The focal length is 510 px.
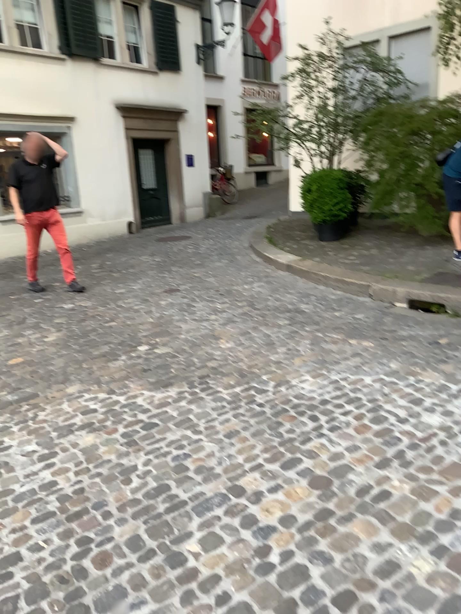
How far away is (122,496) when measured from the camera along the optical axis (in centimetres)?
234

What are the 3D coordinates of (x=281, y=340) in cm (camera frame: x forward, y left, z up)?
(411, -40, -28)

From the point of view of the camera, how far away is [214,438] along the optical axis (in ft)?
9.05

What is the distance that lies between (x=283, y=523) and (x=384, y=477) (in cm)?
54

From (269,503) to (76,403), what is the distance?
1585 mm

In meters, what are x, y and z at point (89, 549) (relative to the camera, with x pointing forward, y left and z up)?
(2.04, 0.57, -0.97)

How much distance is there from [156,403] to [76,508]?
3.28ft

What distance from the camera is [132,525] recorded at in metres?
2.15

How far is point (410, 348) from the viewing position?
148 inches

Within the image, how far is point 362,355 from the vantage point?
3.70 m

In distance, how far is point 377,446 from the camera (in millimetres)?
2561

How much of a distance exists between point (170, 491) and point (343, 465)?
820mm

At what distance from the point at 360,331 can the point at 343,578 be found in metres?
2.61

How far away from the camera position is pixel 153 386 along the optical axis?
345cm

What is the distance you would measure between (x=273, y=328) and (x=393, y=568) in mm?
2691

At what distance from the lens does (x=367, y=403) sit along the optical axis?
2.99 meters

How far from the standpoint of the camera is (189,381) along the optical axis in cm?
348

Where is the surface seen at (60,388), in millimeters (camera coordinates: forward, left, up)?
(3504, 1173, -571)

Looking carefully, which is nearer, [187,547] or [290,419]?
[187,547]
